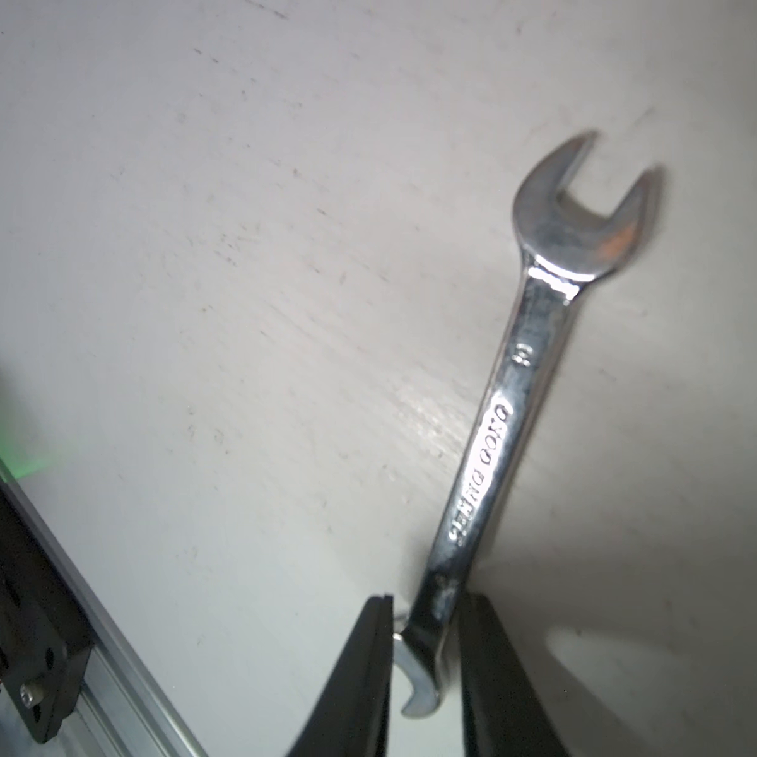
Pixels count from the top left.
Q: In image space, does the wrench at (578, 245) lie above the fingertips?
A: Yes.
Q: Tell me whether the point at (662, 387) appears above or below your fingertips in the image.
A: Above.
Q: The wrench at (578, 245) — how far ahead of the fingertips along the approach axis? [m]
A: 0.011 m.
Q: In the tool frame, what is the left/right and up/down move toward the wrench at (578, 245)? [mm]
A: Right: 27 mm / up: 74 mm.
